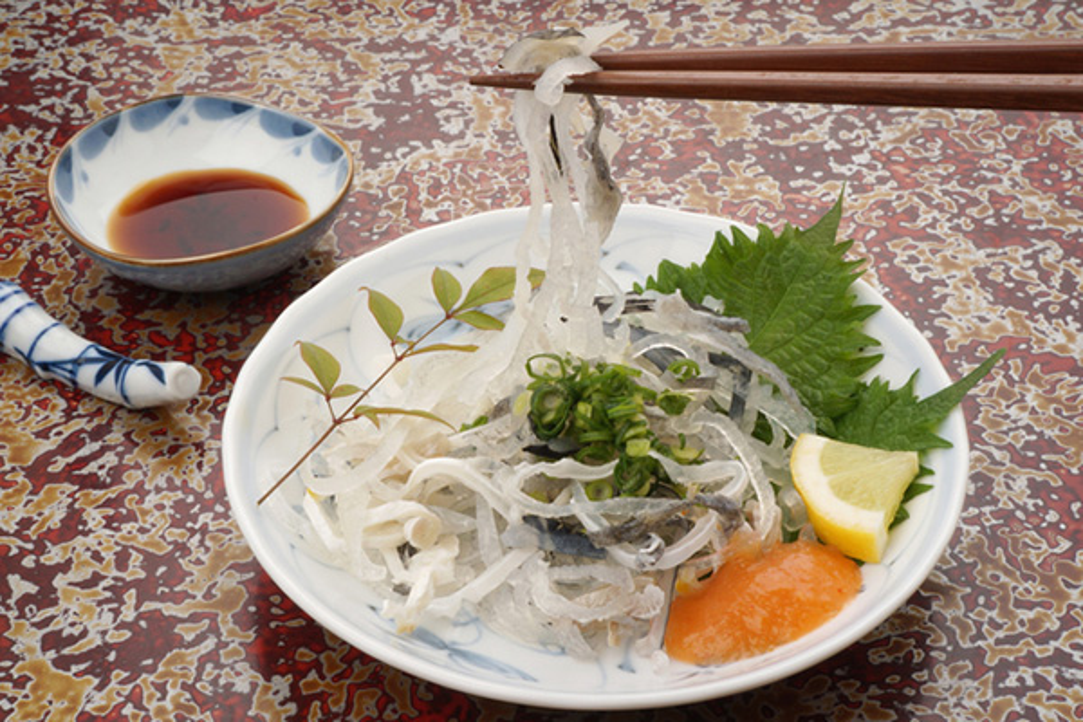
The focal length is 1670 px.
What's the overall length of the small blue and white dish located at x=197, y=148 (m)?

0.104 m, roughly.

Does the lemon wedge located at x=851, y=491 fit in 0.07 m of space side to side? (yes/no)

yes

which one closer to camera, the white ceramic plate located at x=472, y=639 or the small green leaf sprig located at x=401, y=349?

Should be the white ceramic plate.

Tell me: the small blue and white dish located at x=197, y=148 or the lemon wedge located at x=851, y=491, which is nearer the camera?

The lemon wedge.

